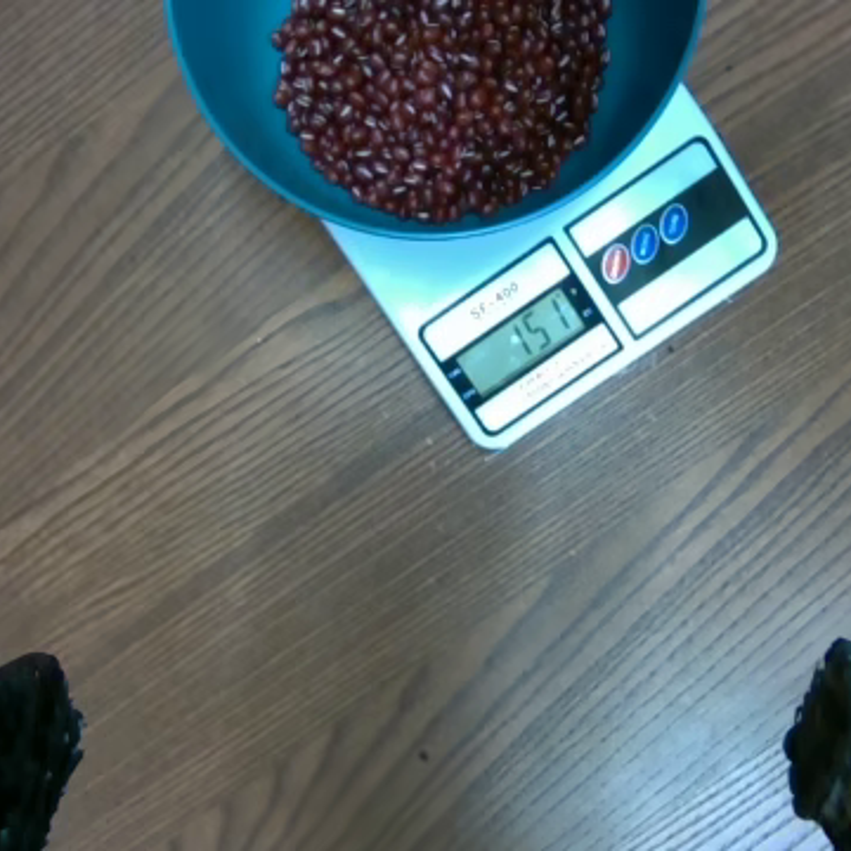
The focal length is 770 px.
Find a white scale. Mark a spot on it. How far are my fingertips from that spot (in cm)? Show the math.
Where the fingertips would meet: at (441, 699), depth ≈ 9.5 cm
White scale: at (528, 308), depth ≈ 32.1 cm
Ahead = object depth − fingertip depth = 32.1 − 9.5 = 22.6 cm
Right of the fingertips ≈ 3.4 cm
Down from the fingertips ≈ -8.3 cm
Distance = √(ahead² + right² + down²) = √(22.6² + 3.4² + (-8.3)²) = 24.3 cm
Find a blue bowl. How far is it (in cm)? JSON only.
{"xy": [223, 36], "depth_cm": 26.6}
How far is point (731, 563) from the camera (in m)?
0.340
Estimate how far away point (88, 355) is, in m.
0.346
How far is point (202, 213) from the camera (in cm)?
34.2
